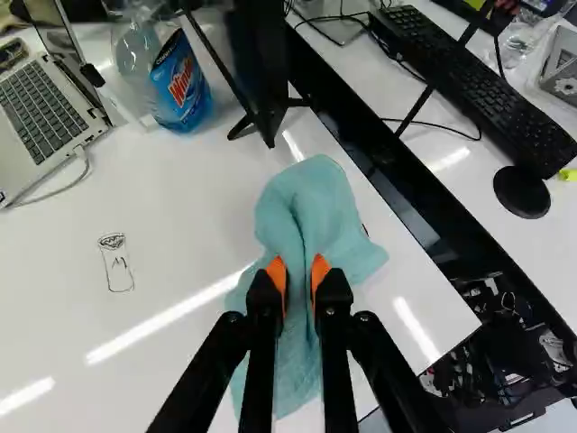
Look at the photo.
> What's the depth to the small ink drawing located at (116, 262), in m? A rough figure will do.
The camera is 0.30 meters from the small ink drawing located at (116, 262).
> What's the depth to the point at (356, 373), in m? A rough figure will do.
The camera is 0.25 meters from the point at (356, 373).
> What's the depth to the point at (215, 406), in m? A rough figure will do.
The camera is 0.10 meters from the point at (215, 406).
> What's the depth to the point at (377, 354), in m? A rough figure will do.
The camera is 0.10 meters from the point at (377, 354).
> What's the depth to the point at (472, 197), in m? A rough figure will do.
The camera is 0.32 meters from the point at (472, 197).
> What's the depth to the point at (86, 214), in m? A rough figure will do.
The camera is 0.32 meters from the point at (86, 214).
